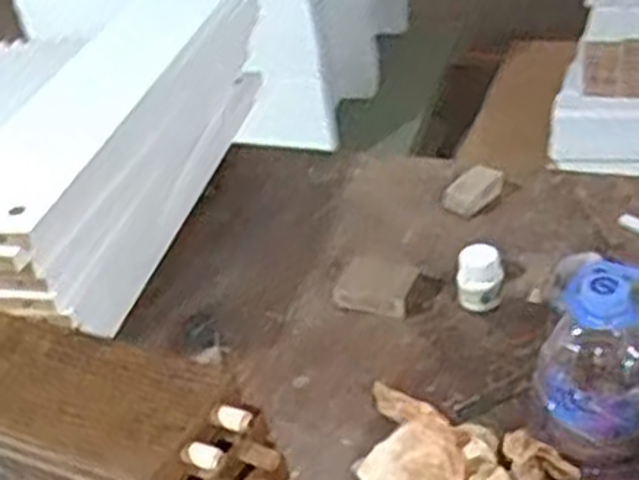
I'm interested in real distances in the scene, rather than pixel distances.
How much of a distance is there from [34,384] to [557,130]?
5.567ft

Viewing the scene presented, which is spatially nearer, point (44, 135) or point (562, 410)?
point (562, 410)

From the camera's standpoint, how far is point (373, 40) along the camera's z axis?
104.45 inches

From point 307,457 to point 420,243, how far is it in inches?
11.28

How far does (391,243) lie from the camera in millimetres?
972

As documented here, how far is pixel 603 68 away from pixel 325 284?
116.3cm

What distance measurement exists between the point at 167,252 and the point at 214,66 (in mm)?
212

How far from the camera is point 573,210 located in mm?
953

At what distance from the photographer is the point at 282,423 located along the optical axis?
0.784 metres

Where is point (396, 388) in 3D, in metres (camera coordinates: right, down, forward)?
(0.062, 0.119, 0.787)

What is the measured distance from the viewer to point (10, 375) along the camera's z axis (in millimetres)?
409

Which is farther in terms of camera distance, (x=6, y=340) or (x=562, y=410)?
(x=562, y=410)

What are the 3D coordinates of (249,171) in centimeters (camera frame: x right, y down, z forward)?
(-8.1, -7.8, 113.2)

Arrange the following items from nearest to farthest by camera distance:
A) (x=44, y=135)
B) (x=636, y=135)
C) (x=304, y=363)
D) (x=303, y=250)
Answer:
(x=304, y=363) → (x=303, y=250) → (x=636, y=135) → (x=44, y=135)

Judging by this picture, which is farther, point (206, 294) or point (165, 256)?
point (165, 256)

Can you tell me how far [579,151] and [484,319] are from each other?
3.910 ft

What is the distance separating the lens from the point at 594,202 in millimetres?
960

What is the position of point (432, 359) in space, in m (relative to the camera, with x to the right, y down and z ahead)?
(0.095, 0.100, 0.828)

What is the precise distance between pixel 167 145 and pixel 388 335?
318mm

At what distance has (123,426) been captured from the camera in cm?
37.4

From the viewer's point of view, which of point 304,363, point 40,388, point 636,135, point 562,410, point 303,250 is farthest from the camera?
point 636,135

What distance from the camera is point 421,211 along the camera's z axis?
1002mm

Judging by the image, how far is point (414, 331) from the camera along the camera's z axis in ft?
2.814
